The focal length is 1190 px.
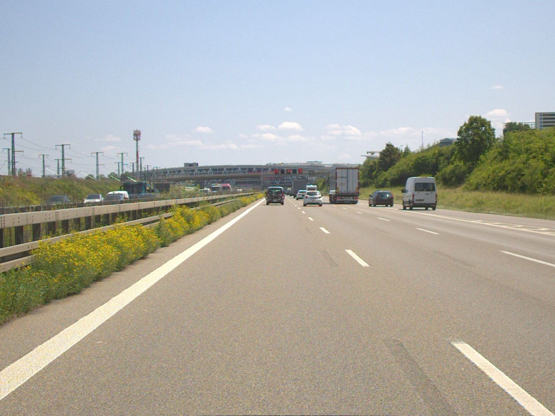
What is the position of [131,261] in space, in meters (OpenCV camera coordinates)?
(-2.65, 0.97, 21.68)

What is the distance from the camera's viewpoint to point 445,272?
68.7 feet

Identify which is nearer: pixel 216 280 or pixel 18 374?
pixel 18 374

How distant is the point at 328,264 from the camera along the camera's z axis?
22.9 m

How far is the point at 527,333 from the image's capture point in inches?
481

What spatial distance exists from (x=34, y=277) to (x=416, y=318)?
460cm

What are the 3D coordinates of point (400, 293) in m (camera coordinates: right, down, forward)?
(1.76, 1.20, 16.94)

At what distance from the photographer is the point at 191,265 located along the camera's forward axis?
74.3 ft

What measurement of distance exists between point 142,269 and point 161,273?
3.56 ft

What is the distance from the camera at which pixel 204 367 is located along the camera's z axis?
390 inches

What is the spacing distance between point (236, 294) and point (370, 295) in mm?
1855

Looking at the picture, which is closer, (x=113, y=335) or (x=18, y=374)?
(x=18, y=374)

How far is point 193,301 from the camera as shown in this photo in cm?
1549

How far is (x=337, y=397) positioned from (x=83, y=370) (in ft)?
7.67

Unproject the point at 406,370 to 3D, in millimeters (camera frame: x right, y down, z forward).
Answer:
(1046, 1318, 9673)

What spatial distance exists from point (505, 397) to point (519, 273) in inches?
493

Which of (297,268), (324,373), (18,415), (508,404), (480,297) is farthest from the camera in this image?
(297,268)

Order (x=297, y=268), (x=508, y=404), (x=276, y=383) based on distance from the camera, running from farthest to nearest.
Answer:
(x=297, y=268), (x=276, y=383), (x=508, y=404)

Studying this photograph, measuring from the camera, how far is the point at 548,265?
22.9 m

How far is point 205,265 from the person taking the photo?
22.5m

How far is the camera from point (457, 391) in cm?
873

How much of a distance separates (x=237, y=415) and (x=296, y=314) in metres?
6.14

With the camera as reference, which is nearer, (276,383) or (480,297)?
(276,383)
